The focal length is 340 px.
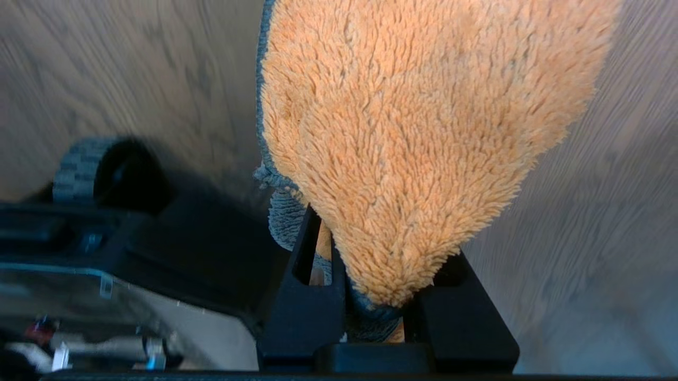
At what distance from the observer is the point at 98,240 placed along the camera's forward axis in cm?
33.1

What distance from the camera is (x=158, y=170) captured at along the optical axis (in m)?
0.531

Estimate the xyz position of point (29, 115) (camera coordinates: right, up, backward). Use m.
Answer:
(-0.441, 0.106, -0.483)

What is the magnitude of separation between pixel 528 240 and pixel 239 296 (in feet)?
1.555

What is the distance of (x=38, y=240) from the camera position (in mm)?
319

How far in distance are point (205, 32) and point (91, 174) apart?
0.710ft

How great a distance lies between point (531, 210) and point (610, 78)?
213 mm

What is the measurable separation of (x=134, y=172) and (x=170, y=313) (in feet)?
0.730

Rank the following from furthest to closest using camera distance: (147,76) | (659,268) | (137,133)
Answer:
1. (659,268)
2. (137,133)
3. (147,76)

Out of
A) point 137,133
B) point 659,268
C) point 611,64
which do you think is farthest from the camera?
point 659,268

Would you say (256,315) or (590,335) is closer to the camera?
(256,315)

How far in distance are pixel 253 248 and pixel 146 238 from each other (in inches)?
5.54

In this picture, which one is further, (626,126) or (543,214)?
(543,214)

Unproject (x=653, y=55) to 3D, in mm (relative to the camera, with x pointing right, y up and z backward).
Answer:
(351, 148, -373)

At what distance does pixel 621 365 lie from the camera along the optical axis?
791 mm

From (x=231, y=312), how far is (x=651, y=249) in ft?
2.201

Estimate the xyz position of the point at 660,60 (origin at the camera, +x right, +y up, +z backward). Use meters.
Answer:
(0.361, 0.144, -0.376)

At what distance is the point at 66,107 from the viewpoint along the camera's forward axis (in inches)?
18.55

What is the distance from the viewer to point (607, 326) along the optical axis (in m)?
0.708

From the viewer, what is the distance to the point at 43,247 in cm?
31.9

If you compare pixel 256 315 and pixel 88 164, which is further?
pixel 88 164

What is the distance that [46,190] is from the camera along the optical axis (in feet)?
1.377

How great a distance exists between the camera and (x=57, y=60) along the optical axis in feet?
1.408
